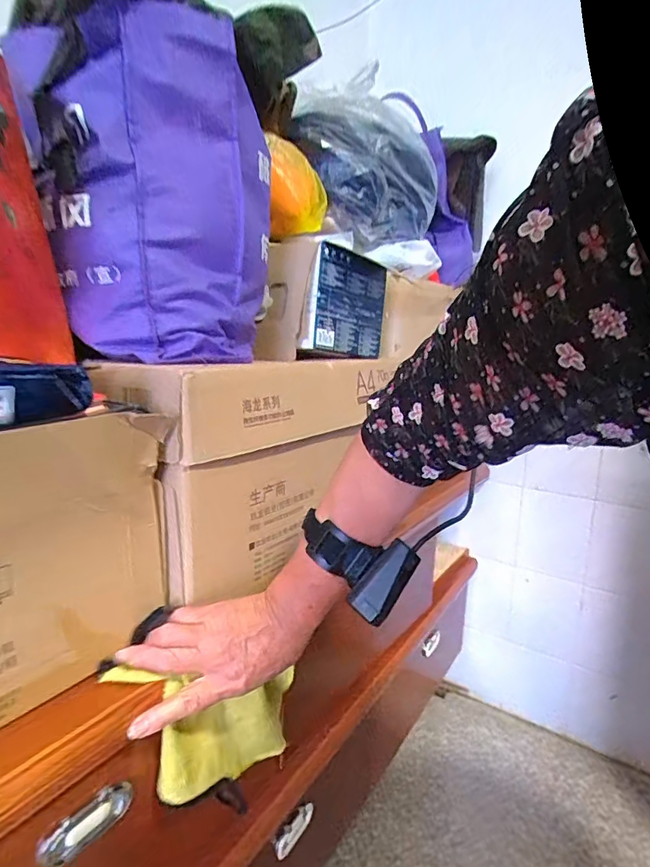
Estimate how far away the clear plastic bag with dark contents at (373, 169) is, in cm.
79.2
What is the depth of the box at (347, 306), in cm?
69.8
